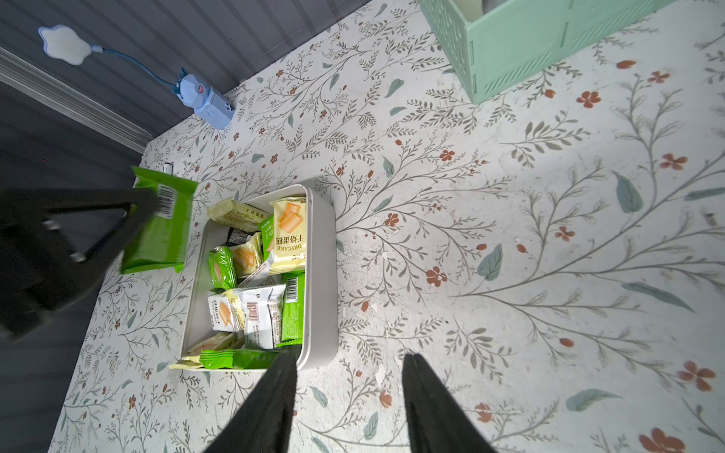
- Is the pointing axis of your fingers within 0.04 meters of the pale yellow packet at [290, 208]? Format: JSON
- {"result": false}
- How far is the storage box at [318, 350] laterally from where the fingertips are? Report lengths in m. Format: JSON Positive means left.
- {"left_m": 0.033}
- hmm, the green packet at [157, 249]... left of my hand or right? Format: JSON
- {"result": "left"}
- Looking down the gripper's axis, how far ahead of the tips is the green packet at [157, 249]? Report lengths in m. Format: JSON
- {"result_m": 0.125}
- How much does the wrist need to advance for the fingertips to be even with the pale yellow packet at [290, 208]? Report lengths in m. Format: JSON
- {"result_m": 0.204}
